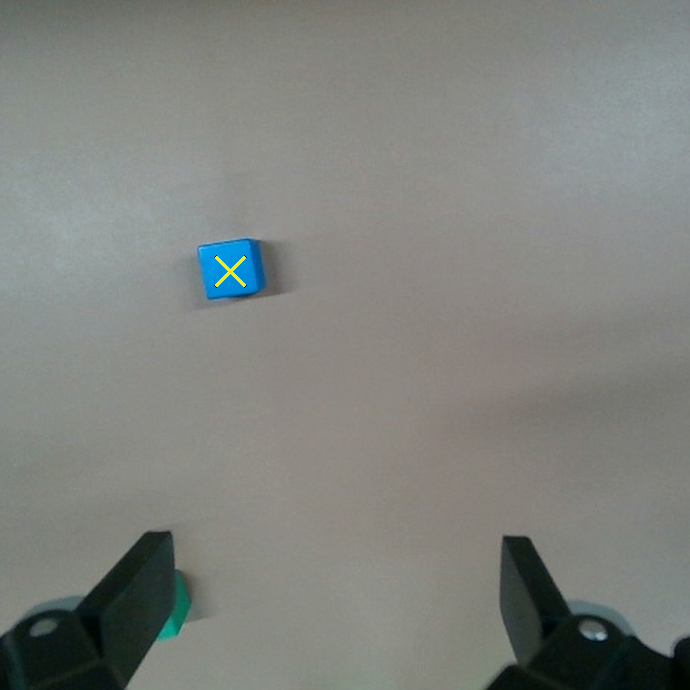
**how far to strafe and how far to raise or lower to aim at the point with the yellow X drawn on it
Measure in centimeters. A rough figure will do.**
left by 12, then up by 9

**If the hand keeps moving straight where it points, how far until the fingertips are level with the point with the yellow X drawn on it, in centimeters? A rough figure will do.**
36

